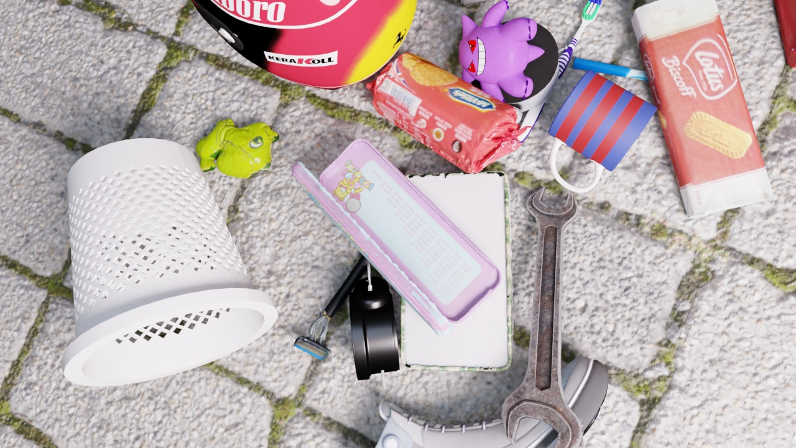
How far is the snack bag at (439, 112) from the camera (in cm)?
59.0
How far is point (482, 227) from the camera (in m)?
0.570
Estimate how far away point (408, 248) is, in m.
0.498
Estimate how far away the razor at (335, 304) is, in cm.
62.4
